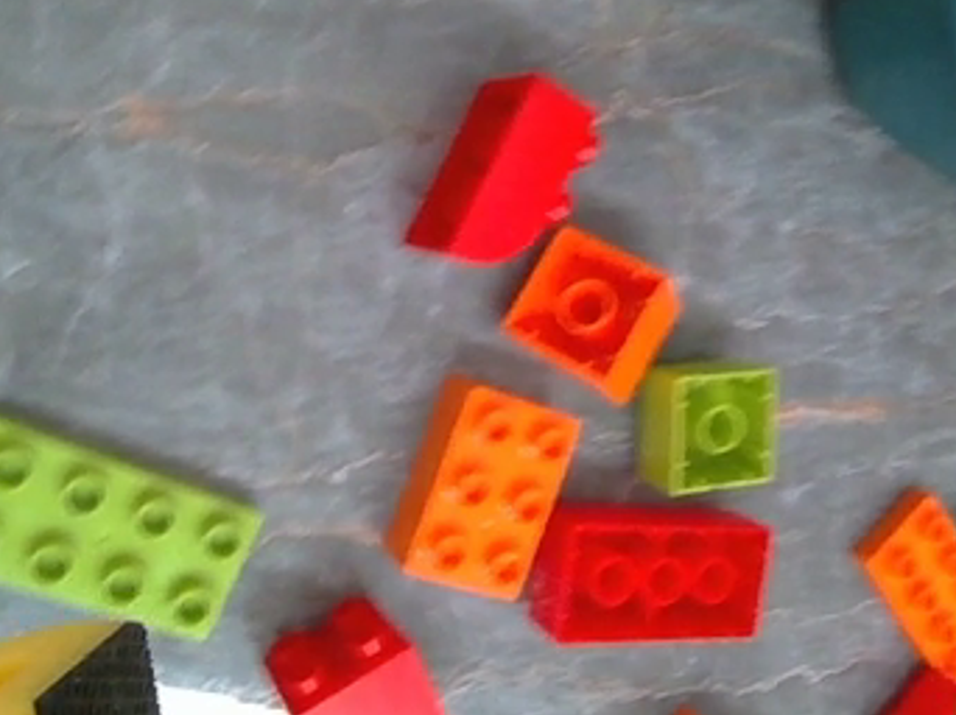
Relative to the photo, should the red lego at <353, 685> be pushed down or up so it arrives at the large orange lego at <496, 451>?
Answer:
up
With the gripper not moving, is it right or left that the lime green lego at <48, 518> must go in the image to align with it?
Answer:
right
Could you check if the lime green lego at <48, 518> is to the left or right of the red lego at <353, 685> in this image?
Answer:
left
